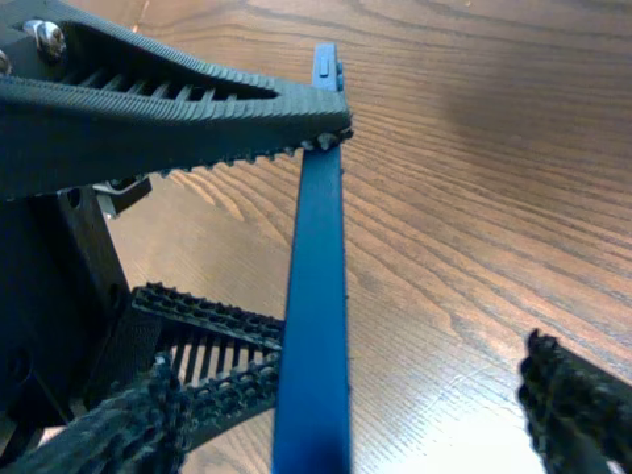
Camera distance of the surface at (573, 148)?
Its depth is about 0.239 m.
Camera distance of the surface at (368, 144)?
Its depth is about 0.347 m.
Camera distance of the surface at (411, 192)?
Its depth is about 0.309 m.
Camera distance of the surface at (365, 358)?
Its depth is about 0.303 m.
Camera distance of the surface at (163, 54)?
Its depth is about 0.093 m.
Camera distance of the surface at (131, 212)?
Its depth is about 0.616 m.
